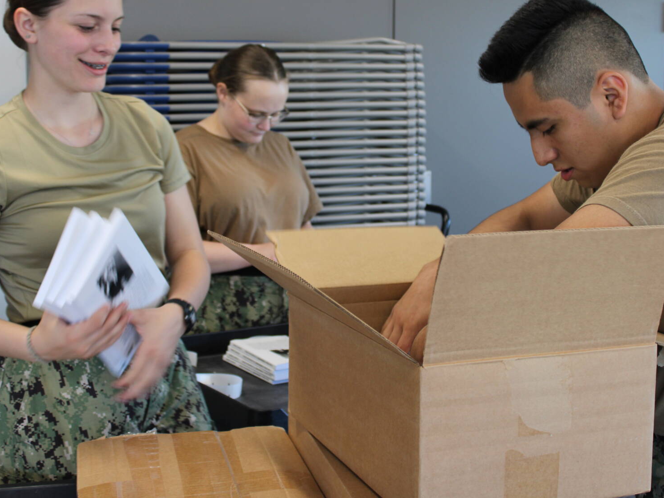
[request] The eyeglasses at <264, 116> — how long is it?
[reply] Estimated 0.14 meters.
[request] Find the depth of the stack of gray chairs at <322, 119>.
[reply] Somewhere near 3.51 meters.
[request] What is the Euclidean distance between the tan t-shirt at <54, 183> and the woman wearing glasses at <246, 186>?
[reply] I get 1.09 meters.
